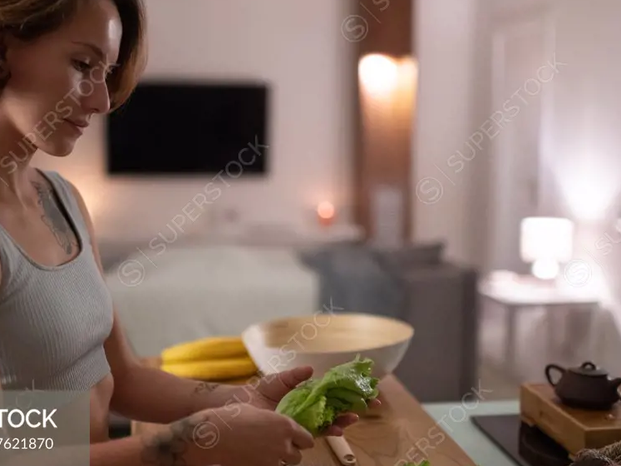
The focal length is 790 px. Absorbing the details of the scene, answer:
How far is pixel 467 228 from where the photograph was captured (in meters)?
6.00

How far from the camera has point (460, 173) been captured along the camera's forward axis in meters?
5.98

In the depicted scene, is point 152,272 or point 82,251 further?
point 152,272

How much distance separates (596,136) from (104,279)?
3689mm

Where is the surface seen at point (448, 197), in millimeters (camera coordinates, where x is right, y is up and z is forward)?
(1020, 262, 5952)

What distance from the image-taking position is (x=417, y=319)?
132 inches

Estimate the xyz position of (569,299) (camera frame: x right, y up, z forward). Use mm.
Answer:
(1345, -344, 4206)

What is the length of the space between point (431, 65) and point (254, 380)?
472 centimetres

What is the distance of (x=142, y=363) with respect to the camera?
168 cm

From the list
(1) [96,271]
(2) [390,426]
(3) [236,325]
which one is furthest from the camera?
(3) [236,325]

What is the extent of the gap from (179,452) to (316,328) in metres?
0.76

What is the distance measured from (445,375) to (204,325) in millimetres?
1057

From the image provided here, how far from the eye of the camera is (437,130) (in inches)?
232

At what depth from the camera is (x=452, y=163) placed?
598 cm

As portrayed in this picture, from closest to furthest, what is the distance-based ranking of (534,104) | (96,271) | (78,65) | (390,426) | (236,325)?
(78,65)
(96,271)
(390,426)
(236,325)
(534,104)

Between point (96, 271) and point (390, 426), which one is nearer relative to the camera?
point (96, 271)

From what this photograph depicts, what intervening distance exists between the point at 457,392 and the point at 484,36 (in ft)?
10.6

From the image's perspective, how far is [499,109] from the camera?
5.63 meters

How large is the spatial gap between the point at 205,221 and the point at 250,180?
44cm

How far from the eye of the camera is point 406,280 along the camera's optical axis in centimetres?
335

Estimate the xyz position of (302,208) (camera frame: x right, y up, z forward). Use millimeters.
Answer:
(-61, 177, 5729)

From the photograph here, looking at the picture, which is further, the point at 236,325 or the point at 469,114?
the point at 469,114

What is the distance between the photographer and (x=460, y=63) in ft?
19.3
